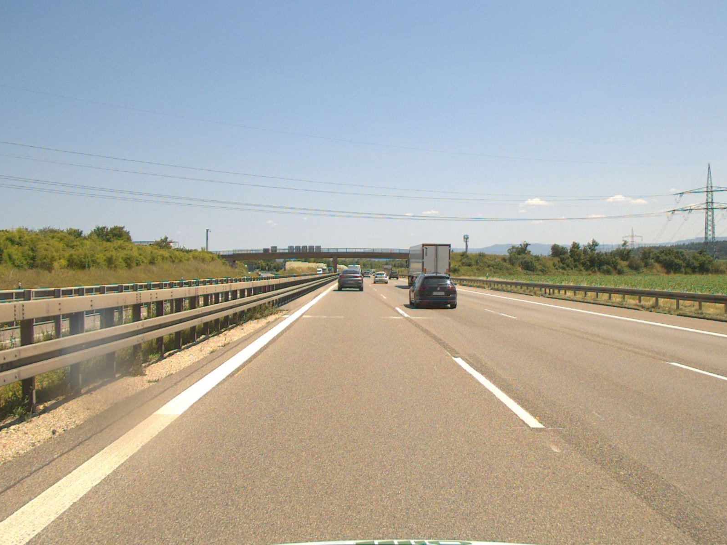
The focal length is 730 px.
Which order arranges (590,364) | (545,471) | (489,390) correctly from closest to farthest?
1. (545,471)
2. (489,390)
3. (590,364)

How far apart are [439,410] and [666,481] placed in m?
3.00

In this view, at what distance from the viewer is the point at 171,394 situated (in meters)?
9.01

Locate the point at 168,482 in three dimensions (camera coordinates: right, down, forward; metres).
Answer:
(-1.41, 1.45, 5.35)

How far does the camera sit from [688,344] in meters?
15.6

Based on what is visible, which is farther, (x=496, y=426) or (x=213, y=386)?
(x=213, y=386)

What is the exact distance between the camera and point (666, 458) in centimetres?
599

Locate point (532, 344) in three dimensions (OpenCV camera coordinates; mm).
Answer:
(3588, 1453, 15487)

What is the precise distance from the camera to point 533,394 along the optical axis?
29.9 feet

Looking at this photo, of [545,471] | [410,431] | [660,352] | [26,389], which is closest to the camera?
[545,471]

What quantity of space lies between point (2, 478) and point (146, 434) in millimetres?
1583

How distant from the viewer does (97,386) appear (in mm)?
9923

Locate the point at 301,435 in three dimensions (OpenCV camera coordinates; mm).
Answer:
(-585, 1449, 6870)

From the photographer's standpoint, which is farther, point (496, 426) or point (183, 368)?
point (183, 368)

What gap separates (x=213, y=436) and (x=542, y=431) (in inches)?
122

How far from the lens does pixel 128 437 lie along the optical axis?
6.73 meters

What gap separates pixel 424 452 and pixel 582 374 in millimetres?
5431

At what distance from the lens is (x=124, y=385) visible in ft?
32.5

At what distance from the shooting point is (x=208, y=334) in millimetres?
17250

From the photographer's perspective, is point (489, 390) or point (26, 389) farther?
point (489, 390)

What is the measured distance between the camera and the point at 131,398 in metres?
8.66

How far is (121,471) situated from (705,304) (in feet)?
88.2

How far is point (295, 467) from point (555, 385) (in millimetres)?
5069
